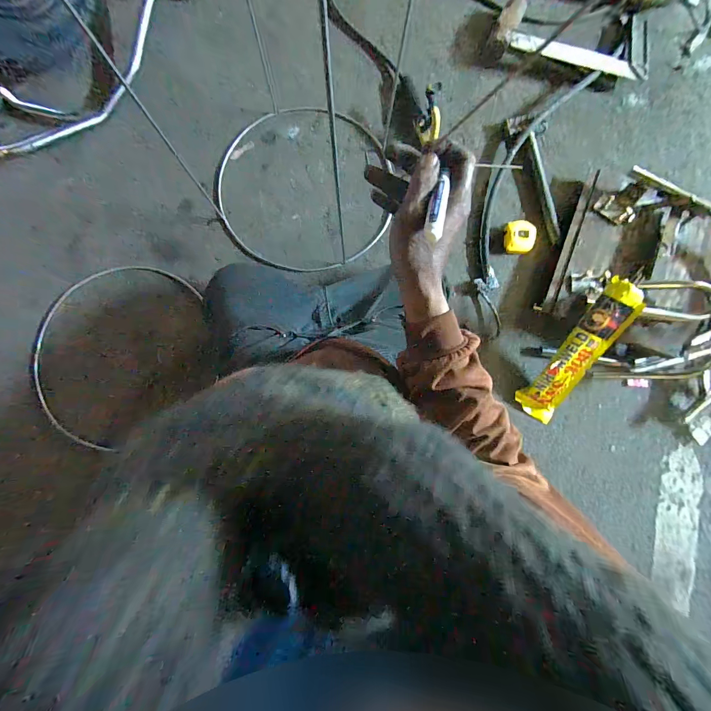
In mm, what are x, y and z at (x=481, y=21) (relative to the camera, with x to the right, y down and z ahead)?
(316, -835, 826)

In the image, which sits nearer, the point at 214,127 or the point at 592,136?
the point at 592,136

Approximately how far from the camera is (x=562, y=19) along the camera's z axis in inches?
32.14

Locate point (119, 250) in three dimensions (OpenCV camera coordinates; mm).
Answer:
(-704, -312, 986)

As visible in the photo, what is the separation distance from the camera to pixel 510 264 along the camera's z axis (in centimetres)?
77.9

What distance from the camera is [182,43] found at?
0.806m

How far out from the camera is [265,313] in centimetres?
55.4

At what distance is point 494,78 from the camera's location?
2.697 feet

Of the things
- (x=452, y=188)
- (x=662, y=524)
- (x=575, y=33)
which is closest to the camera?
(x=452, y=188)

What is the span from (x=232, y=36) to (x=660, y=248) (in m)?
1.135

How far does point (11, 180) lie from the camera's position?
0.780 metres

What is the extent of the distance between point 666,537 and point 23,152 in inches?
66.72

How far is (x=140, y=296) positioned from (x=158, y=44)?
0.595 meters

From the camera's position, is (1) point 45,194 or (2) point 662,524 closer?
(2) point 662,524

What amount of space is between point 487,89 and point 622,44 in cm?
35.3

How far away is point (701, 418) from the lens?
73.9 centimetres

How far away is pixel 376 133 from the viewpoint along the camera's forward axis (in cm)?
80.1

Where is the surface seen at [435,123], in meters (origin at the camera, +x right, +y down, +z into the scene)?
(0.179, -0.519, 0.739)

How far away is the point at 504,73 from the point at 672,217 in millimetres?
521

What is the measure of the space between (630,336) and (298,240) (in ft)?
2.572

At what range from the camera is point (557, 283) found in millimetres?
737

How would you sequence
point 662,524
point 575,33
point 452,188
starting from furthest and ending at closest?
point 575,33 → point 662,524 → point 452,188

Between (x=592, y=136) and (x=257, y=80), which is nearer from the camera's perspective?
(x=592, y=136)
